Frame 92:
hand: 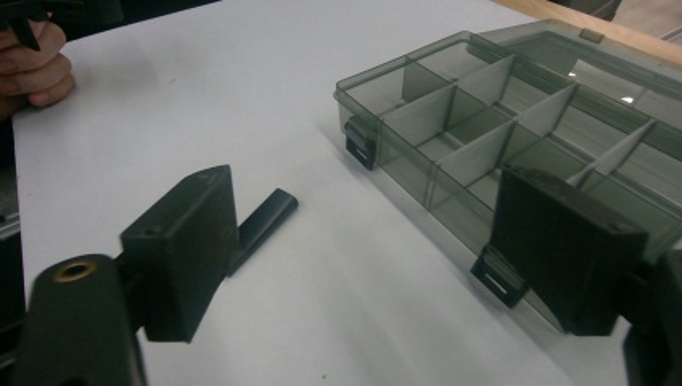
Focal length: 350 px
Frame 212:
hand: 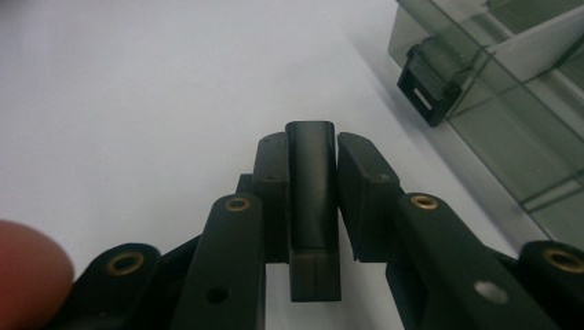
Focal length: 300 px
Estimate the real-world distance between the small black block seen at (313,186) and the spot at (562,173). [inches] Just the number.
3.0

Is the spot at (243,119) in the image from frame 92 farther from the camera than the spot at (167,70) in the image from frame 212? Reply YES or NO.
YES

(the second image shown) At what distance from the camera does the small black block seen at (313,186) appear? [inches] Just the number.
3.9

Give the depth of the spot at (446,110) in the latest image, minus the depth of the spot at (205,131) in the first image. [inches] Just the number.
-6.1

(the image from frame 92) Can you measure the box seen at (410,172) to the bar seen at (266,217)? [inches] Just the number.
3.5

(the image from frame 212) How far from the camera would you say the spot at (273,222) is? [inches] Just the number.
3.2

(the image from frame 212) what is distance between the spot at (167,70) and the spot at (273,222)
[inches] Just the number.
4.8

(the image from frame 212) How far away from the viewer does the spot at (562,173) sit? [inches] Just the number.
3.6

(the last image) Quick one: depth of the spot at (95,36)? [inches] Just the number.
7.0

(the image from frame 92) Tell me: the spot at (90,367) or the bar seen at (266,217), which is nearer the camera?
spot at (90,367)

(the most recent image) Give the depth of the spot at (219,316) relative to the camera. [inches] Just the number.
1.8

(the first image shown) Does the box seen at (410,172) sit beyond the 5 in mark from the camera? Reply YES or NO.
YES

